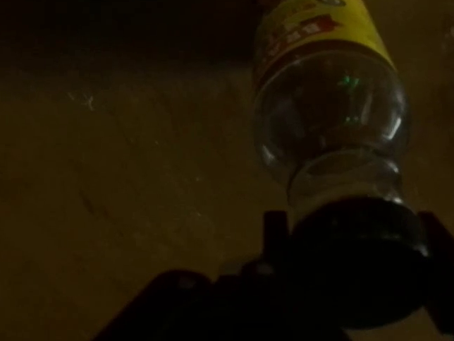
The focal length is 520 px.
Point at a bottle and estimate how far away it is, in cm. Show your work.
Position in the image: (331, 104)
Edges: (253, 102), (398, 75)
Apparent size = sqrt((398 - 253)^2 + (102 - 75)^2) = 147 px
Actual size ≈ 5.4 cm
Distance from the camera = focal length * actual size / apparent size = 520 * 5.4 / 147 = 19.1 cm
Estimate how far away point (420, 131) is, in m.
0.336
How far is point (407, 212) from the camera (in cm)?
14.2
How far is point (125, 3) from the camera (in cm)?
29.0
